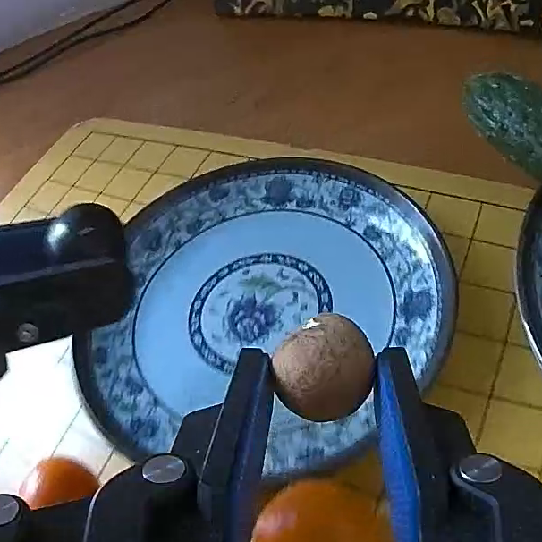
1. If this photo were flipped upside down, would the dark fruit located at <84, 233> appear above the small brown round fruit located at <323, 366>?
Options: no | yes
no
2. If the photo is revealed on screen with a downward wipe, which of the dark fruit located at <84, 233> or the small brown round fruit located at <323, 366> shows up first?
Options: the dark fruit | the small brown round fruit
the dark fruit
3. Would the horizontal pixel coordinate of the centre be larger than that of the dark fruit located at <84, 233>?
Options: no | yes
yes
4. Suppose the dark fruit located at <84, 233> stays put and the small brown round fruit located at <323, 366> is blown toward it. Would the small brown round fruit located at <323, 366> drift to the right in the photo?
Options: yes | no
no
